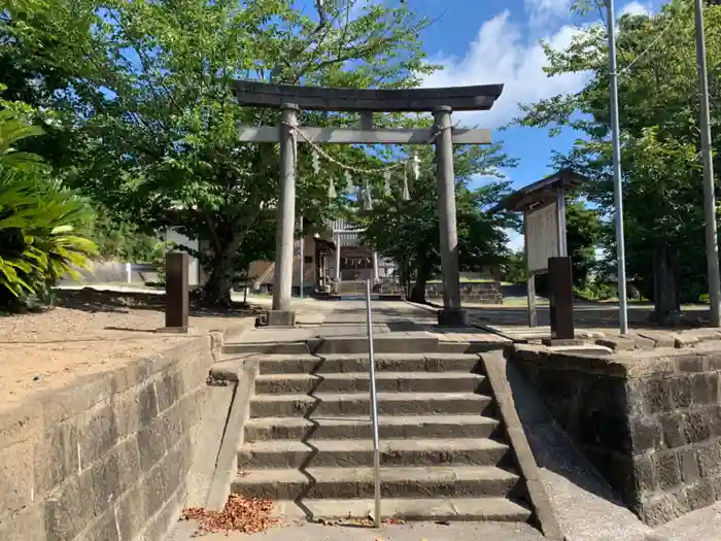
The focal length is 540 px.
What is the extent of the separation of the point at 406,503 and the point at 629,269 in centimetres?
1615

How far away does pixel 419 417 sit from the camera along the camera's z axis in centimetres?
494

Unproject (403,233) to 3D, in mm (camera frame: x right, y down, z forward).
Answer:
(1439, -1248, 18312)

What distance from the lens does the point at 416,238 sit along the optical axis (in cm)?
1823

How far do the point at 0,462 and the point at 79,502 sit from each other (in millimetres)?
723

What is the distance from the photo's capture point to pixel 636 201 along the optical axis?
10.7m

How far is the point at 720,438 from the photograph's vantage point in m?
5.06

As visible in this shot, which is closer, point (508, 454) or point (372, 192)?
point (508, 454)

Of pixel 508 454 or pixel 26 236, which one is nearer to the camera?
pixel 508 454

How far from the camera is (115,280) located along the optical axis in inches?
1033

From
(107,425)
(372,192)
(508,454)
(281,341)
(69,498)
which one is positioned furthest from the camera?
(372,192)

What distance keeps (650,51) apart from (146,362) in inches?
457

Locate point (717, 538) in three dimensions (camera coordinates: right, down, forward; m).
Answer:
(2.65, 1.99, 4.04)

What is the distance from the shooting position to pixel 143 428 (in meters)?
3.58

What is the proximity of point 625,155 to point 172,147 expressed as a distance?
804cm

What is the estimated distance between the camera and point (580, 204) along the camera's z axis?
26781 mm

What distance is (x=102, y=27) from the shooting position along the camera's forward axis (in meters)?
9.38

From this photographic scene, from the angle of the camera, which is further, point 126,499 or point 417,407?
point 417,407

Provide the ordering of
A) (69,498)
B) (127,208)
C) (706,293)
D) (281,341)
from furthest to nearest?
1. (706,293)
2. (127,208)
3. (281,341)
4. (69,498)

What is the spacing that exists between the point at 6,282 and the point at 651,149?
987cm

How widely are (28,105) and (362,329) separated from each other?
6.32 metres

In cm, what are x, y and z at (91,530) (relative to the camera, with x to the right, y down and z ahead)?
(-135, 130, 273)

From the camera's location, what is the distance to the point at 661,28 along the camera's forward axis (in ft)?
37.4
